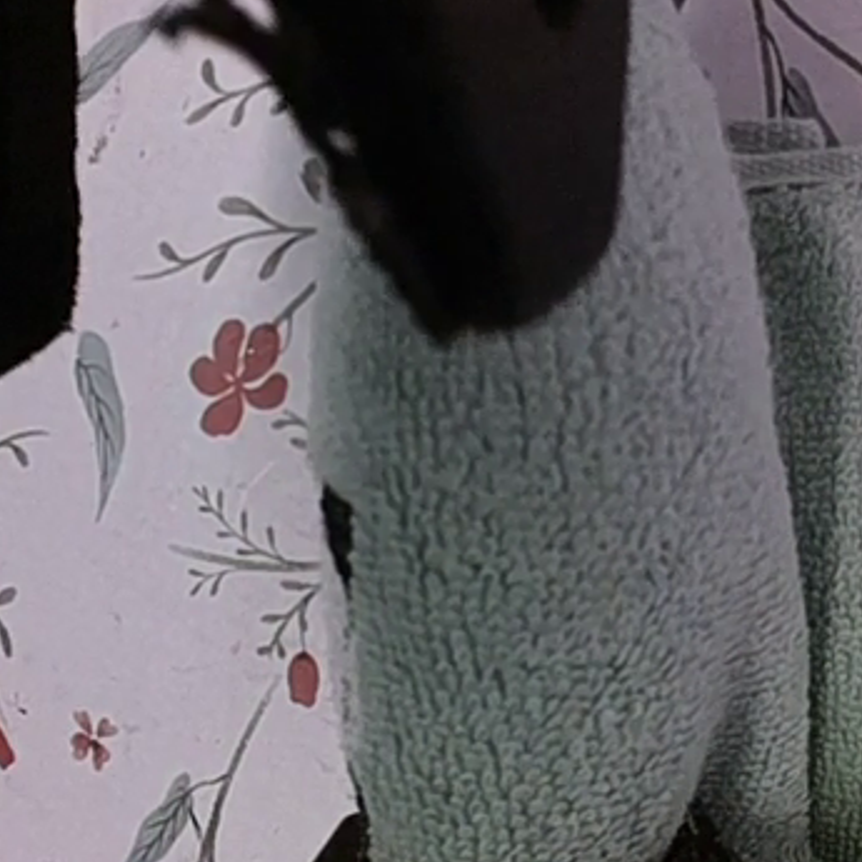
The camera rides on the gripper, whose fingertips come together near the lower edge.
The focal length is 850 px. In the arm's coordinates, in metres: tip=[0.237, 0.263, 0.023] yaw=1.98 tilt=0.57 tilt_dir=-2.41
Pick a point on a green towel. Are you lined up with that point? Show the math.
Green towel: pixel (575, 645)
Going straight down, the gripper lands at: (522, 845)
Gap right in the image ≈ 0.011 m
Gap up in the image ≈ 0.030 m
Image right, in the arm's axes = (cos(yaw), sin(yaw)) = (cos(1.98), sin(1.98)) = (-0.398, 0.917)
Image up, in the arm's axes = (-sin(yaw), cos(yaw)) = (-0.917, -0.398)
Move = gap right · image right + gap up · image up = 0.011 · (-0.398, 0.917) + 0.030 · (-0.917, -0.398) = (-0.032, -0.002) m
Goal = tip + move = (0.237, 0.263) + (-0.032, -0.002) = (0.205, 0.261) m
Distance to move = √((-0.032)² + (-0.002)²) = 0.032 m
Lined up (within 0.02 m)? 0.032 ≥ 0.02, so no
